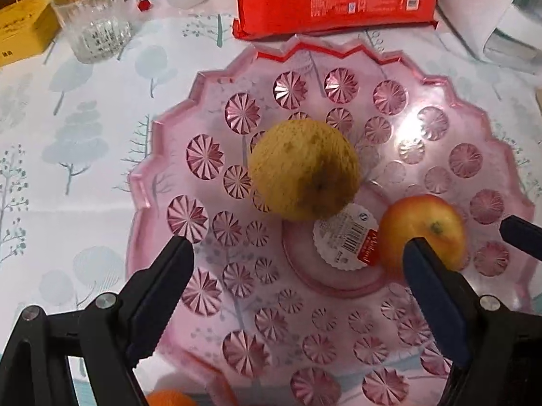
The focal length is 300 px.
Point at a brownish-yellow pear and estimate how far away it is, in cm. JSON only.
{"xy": [304, 168], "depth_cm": 16.4}
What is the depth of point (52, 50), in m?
0.27
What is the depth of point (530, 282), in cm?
14.6
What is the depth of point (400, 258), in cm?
16.2
